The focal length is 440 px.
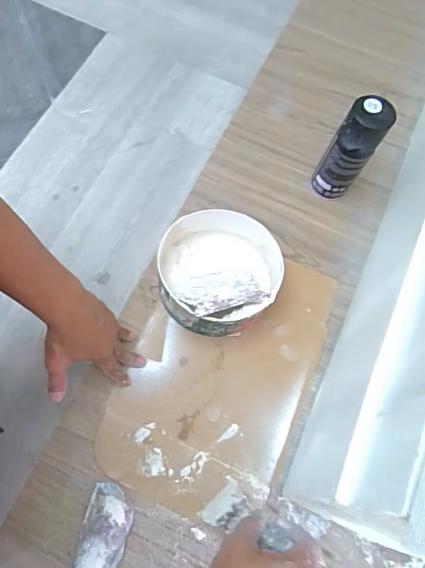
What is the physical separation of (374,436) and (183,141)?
0.575m

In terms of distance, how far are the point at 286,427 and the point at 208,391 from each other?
0.388 ft

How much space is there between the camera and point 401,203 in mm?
784

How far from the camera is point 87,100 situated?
31.69 inches

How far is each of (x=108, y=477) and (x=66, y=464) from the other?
0.194ft

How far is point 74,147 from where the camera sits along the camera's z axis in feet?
2.534

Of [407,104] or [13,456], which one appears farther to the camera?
[407,104]

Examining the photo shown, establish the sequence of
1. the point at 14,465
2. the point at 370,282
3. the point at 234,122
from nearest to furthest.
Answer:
the point at 14,465 → the point at 370,282 → the point at 234,122

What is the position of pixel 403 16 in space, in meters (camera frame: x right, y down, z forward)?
(0.382, -0.541, 0.983)

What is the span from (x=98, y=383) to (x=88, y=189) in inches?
12.98

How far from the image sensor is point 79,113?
2.608 feet

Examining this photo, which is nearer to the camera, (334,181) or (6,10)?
(334,181)

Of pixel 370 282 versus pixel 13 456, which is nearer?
pixel 13 456

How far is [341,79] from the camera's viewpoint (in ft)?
2.954

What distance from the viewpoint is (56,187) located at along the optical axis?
73.0 centimetres

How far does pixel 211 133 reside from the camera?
0.808 metres

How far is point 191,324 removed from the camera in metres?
0.630

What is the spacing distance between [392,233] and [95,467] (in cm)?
58.3

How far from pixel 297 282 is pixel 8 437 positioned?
48.1cm

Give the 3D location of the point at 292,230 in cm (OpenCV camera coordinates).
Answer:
(12.8, -8.5, 75.2)

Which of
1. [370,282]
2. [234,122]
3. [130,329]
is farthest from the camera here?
[234,122]

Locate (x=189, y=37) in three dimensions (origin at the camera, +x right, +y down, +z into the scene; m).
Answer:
(-0.049, -0.472, 0.884)

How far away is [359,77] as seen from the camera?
0.906 metres
